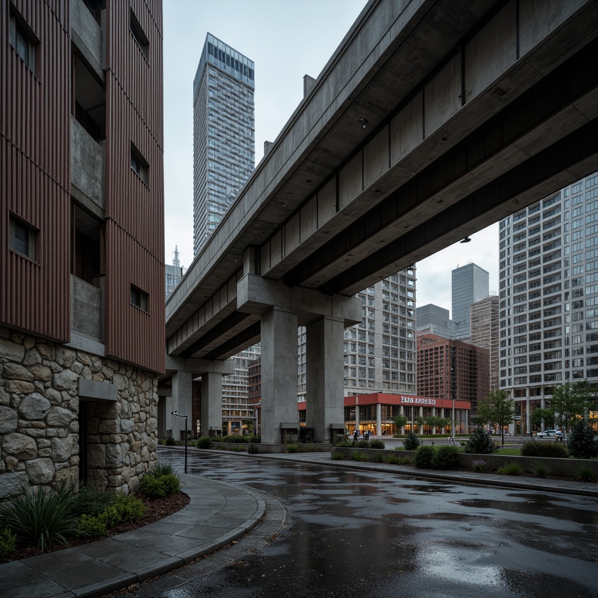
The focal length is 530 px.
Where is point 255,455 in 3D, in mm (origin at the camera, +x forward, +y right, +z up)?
(36125, -2987, -10727)

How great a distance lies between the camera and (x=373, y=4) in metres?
18.4

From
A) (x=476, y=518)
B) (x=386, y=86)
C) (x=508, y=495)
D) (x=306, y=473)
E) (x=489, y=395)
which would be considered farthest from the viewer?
(x=489, y=395)

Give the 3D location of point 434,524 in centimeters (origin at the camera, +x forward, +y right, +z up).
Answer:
(1084, 278, -464)

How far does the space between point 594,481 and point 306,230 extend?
17.8 m

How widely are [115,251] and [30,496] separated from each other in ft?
20.0

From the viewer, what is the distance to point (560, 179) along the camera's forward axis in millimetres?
21047

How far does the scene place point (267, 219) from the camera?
103 feet

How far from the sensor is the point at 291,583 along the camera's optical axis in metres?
6.97

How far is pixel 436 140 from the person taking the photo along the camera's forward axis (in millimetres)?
19000

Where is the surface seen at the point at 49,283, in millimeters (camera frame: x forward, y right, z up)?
(9828, -4664, 289)

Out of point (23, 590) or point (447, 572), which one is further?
point (447, 572)

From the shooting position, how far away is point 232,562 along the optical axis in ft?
26.5

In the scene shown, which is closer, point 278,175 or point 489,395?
point 278,175

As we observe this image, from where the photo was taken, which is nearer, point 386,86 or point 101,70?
point 101,70

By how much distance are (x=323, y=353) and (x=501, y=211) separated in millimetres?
19287

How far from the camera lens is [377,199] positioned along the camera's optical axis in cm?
2406

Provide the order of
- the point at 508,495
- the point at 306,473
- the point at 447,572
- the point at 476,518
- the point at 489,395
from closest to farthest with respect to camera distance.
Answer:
the point at 447,572 → the point at 476,518 → the point at 508,495 → the point at 306,473 → the point at 489,395

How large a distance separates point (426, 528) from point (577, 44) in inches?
513

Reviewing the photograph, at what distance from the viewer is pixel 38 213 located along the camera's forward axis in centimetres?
967

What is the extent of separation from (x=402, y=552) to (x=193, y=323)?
48404 mm

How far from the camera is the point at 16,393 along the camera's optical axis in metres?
8.68

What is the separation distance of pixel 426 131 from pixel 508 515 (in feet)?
42.8
